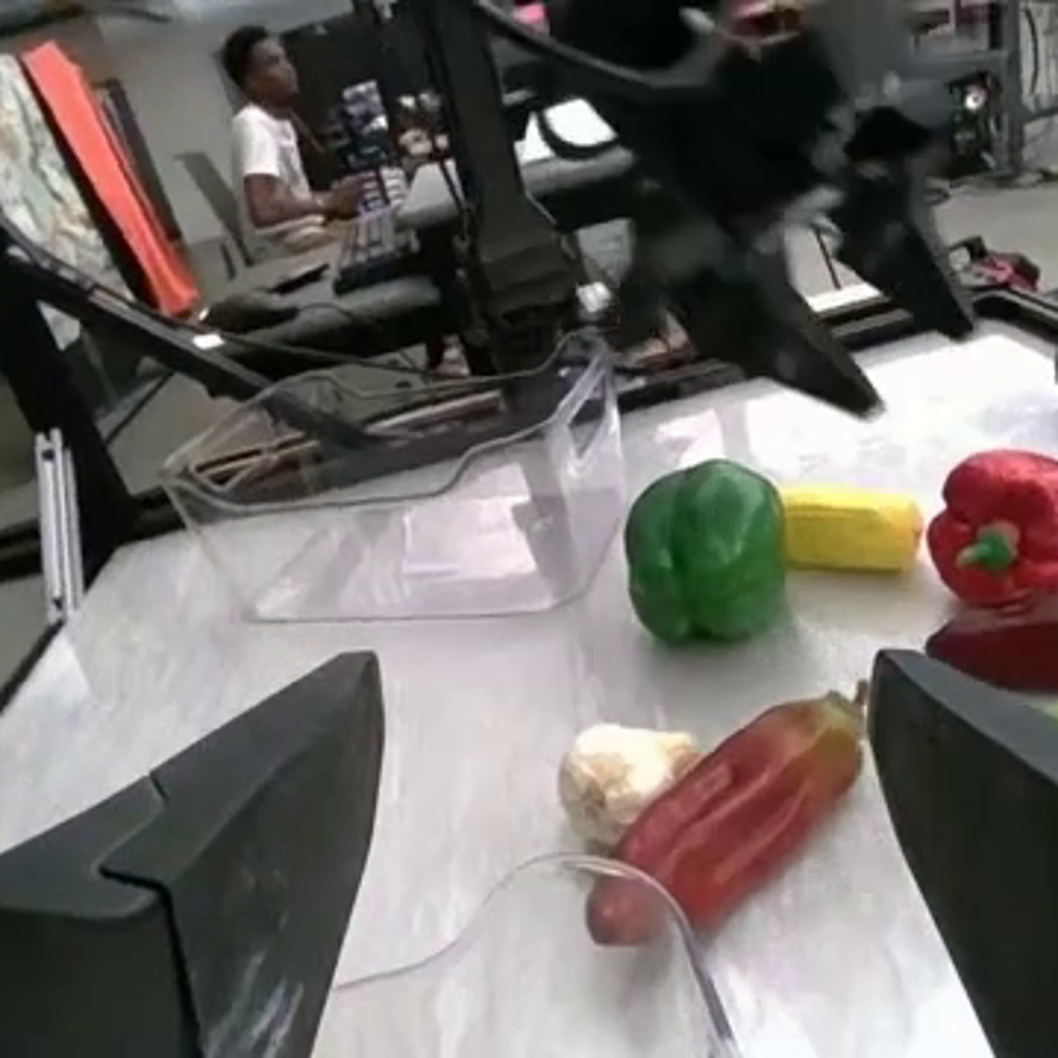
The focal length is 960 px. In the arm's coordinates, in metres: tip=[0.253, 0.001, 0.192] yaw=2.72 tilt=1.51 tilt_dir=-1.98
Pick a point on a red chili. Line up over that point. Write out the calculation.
Red chili: at (724, 824)
Where the gripper would land: below the picture
Error right in the picture ~ 0.012 m
Error up in the picture ~ 0.158 m
Picture right, in the arm's axes = (cos(yaw), sin(yaw)) = (cos(2.72), sin(2.72)) = (-0.912, 0.409)
Picture up, in the arm's axes = (-sin(yaw), cos(yaw)) = (-0.409, -0.912)
Move = error right * picture right + error up * picture up = 0.012 * (-0.912, 0.409) + 0.158 * (-0.409, -0.912) = (-0.076, -0.139) m
Goal = tip + move = (0.253, 0.001) + (-0.076, -0.139) = (0.177, -0.138) m
Distance to move = sqrt((-0.076)**2 + (-0.139)**2) = 0.158 m
Lined up before moving (within 0.02 m)? 0.158 >= 0.02, so no
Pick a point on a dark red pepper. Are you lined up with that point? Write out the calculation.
Dark red pepper: at (1018, 539)
Where the gripper would land: below the picture
Error right in the picture ~ 0.163 m
Error up in the picture ~ 0.278 m
Picture right, in the arm's axes = (cos(yaw), sin(yaw)) = (cos(2.72), sin(2.72)) = (-0.912, 0.409)
Picture up, in the arm's axes = (-sin(yaw), cos(yaw)) = (-0.409, -0.912)
Move = error right * picture right + error up * picture up = 0.163 * (-0.912, 0.409) + 0.278 * (-0.409, -0.912) = (-0.262, -0.187) m
Goal = tip + move = (0.253, 0.001) + (-0.262, -0.187) = (-0.009, -0.186) m
Distance to move = sqrt((-0.262)**2 + (-0.187)**2) = 0.322 m
Lined up (within 0.02 m)? 0.322 >= 0.02, so no
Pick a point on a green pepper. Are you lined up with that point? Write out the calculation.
Green pepper: at (706, 527)
Where the gripper would land: below the picture
Error right in the picture ~ 0.038 m
Error up in the picture ~ 0.310 m
Picture right, in the arm's axes = (cos(yaw), sin(yaw)) = (cos(2.72), sin(2.72)) = (-0.912, 0.409)
Picture up, in the arm's axes = (-sin(yaw), cos(yaw)) = (-0.409, -0.912)
Move = error right * picture right + error up * picture up = 0.038 * (-0.912, 0.409) + 0.310 * (-0.409, -0.912) = (-0.161, -0.267) m
Goal = tip + move = (0.253, 0.001) + (-0.161, -0.267) = (0.092, -0.266) m
Distance to move = sqrt((-0.161)**2 + (-0.267)**2) = 0.312 m
Lined up (within 0.02 m)? 0.312 >= 0.02, so no
